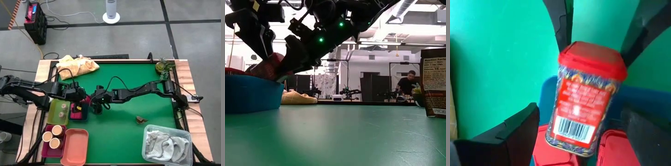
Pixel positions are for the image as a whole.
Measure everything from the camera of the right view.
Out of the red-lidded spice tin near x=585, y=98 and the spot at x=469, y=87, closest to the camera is the red-lidded spice tin near x=585, y=98.
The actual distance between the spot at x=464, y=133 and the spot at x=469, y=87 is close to 3.3 inches.
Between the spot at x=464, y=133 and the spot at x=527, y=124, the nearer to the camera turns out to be the spot at x=527, y=124.
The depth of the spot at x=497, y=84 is 10.6 inches.
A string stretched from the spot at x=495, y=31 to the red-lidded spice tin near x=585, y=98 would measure 9.8 inches.
